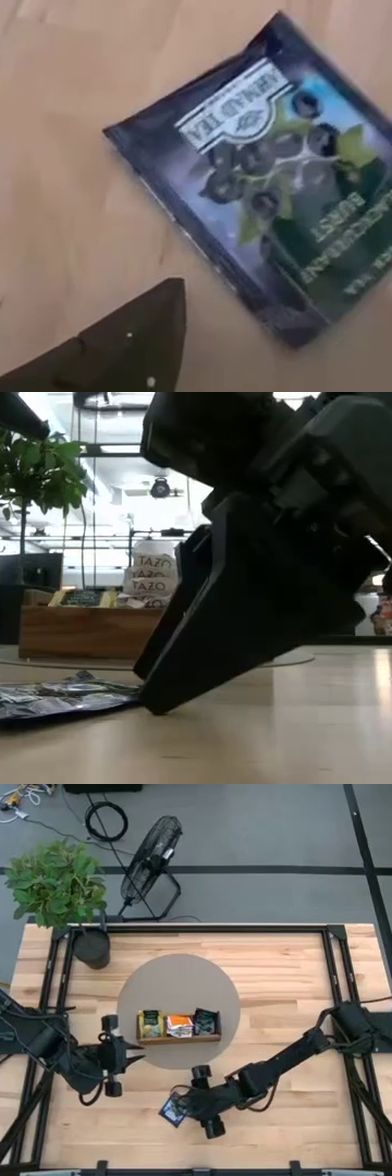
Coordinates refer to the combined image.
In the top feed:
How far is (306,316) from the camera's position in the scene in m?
0.107

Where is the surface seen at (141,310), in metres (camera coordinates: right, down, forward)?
(-0.010, 0.021, 0.084)

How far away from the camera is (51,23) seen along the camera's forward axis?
14.8 centimetres

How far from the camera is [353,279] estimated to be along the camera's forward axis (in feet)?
0.360

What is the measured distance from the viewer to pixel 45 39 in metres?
0.146

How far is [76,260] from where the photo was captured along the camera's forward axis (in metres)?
0.118

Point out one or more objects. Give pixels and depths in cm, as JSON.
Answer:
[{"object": "dark sachet", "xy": [282, 231], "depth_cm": 11.4}]

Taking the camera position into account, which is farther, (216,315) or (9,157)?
(9,157)

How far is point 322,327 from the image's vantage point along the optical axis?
0.106 meters

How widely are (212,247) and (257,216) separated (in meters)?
0.014

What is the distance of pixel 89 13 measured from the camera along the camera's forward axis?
149 millimetres

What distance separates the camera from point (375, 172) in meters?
0.119

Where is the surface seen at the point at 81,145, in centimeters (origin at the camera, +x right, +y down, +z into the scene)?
(-3.1, -1.3, 13.1)

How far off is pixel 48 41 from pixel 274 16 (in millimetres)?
68

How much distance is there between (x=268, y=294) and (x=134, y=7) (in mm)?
98

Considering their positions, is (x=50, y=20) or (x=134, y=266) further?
(x=50, y=20)

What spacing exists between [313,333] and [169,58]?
0.292 ft
